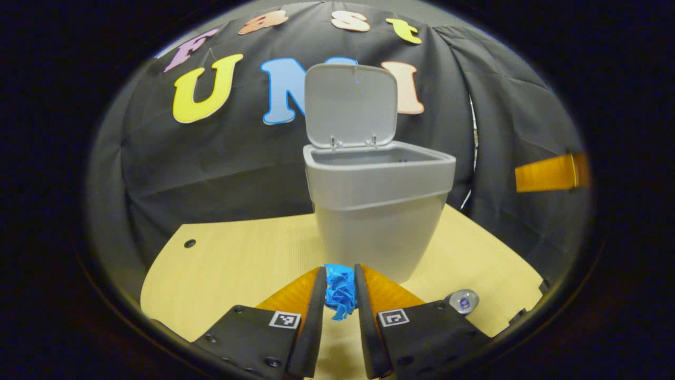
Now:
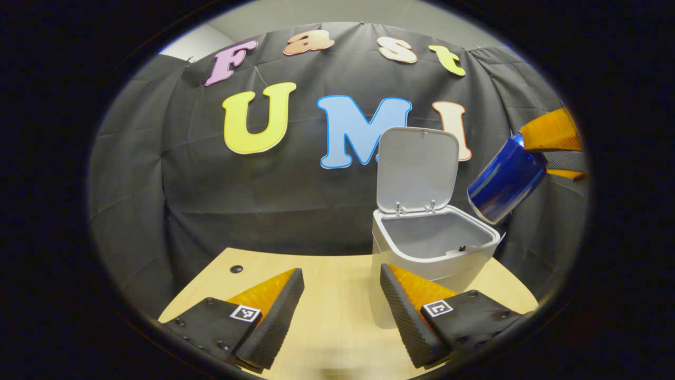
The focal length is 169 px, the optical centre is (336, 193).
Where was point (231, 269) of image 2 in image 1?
[185, 244]
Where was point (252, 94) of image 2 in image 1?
[202, 69]
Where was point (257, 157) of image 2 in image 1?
[203, 124]
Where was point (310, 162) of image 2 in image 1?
[253, 121]
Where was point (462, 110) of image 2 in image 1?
[413, 69]
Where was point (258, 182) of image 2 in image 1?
[204, 149]
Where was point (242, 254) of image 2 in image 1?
[196, 228]
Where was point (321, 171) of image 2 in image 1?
[265, 129]
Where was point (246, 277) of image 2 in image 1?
[199, 250]
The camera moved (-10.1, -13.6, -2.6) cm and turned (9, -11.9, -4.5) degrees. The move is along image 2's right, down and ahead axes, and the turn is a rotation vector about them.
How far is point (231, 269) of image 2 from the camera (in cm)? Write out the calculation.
Same point in image 1: (185, 244)
Lens distortion: too large to triangulate
Depth ≈ 75.8 cm
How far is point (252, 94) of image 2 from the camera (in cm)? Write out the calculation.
Same point in image 1: (202, 69)
Lens distortion: too large to triangulate
Depth ≈ 77.6 cm
